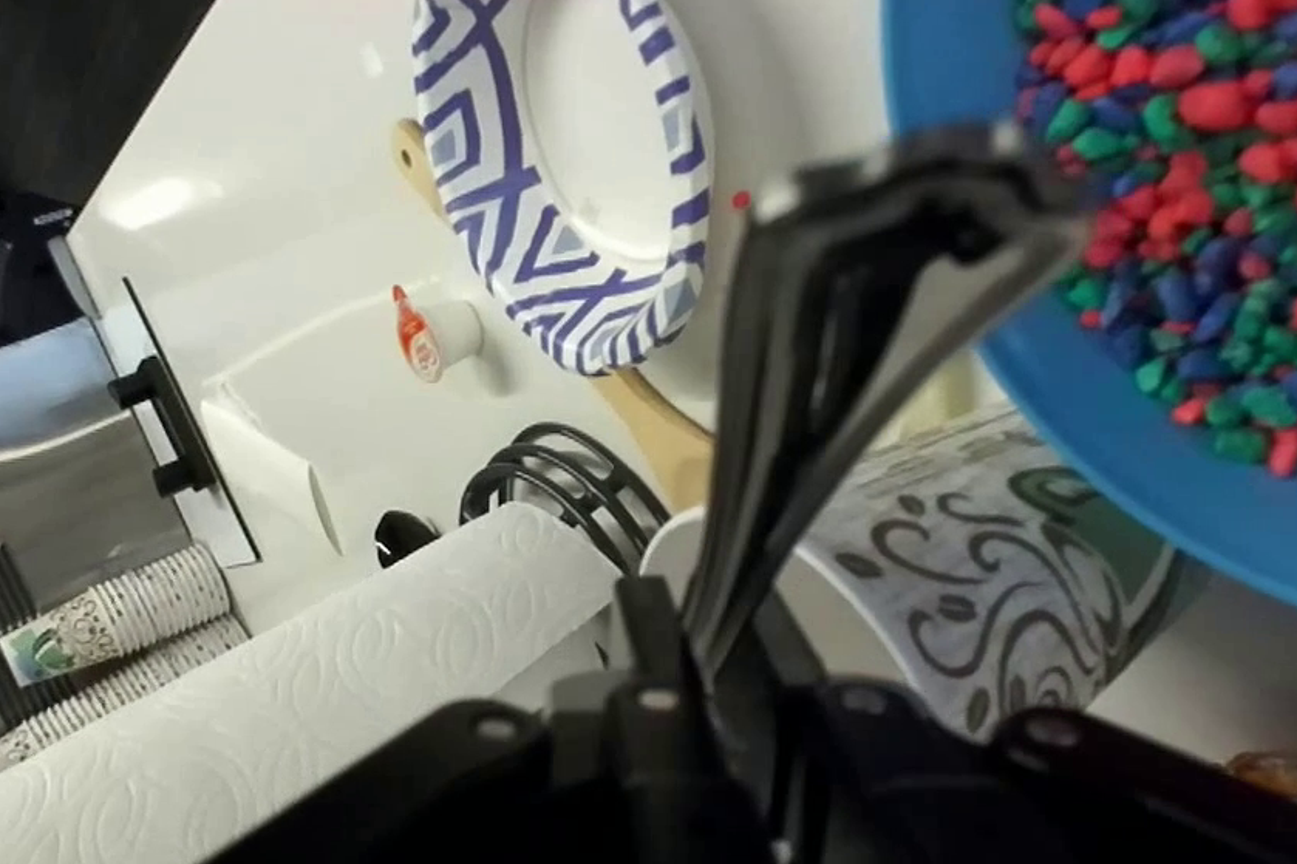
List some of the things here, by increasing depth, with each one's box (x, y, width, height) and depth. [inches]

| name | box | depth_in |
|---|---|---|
| patterned paper cup | [643, 406, 561, 328] | 8.4 |
| wooden spoon | [393, 119, 320, 394] | 16.5 |
| white paper towel roll | [198, 399, 145, 156] | 37.7 |

